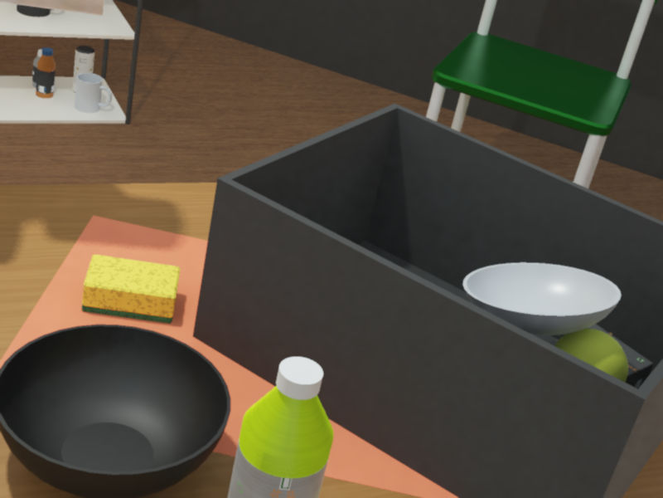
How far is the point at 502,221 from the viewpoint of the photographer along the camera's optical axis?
3.682ft

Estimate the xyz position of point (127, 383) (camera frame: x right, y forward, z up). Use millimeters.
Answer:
(-172, 904, -113)

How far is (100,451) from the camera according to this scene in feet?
2.796

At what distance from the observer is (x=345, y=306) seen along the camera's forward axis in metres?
0.896

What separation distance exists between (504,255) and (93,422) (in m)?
0.476

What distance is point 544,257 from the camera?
110.9 centimetres

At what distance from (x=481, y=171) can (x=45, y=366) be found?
19.35 inches

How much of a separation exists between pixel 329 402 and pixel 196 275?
239 millimetres

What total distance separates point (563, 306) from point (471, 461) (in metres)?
0.167

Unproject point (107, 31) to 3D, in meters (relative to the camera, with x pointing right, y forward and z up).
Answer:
(-0.604, 2.890, 0.586)

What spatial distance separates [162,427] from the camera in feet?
2.902

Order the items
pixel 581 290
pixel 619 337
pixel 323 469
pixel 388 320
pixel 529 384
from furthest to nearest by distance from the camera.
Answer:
pixel 619 337 → pixel 581 290 → pixel 388 320 → pixel 529 384 → pixel 323 469

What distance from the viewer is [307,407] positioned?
0.723 metres

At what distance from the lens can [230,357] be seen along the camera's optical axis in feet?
3.263

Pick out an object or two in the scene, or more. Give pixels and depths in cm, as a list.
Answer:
- bottle (284,438): 72.0 cm

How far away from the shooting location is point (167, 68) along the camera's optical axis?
11.244ft

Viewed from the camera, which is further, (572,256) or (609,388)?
(572,256)

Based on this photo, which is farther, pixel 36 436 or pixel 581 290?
pixel 581 290
